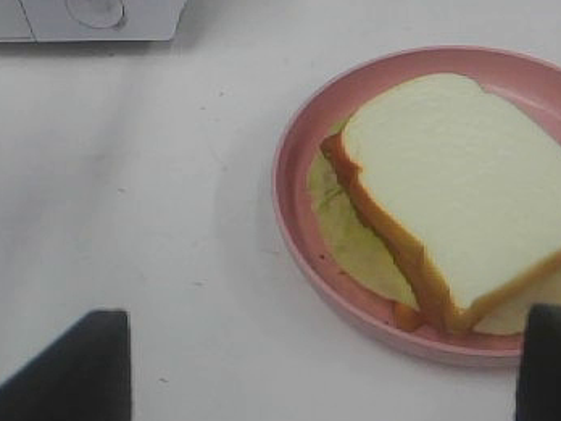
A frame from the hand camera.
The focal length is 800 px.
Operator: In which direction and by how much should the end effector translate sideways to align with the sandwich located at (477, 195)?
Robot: Right by 8.1cm
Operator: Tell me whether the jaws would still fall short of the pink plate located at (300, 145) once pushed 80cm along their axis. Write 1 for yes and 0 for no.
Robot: 0
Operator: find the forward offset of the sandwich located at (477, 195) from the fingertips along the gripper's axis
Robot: Approximately 25.9cm
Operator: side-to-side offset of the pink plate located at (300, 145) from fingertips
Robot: Left by 0.6cm
